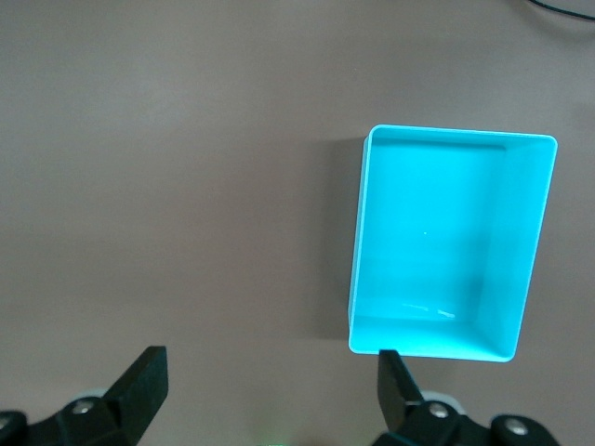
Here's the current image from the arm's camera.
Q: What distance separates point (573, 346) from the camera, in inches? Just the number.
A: 24.4
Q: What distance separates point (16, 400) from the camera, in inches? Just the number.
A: 26.0
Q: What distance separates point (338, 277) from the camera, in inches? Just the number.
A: 23.7
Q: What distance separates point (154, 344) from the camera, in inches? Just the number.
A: 24.9
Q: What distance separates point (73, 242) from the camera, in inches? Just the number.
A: 23.5
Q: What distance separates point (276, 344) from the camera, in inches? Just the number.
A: 24.8
